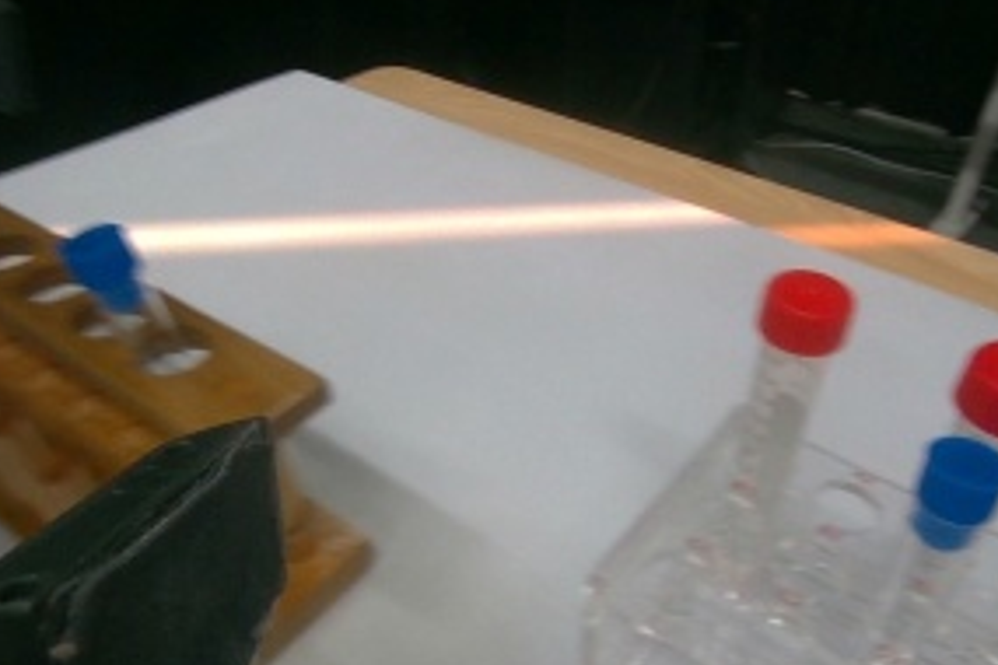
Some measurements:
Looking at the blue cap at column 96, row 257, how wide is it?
0.014 meters
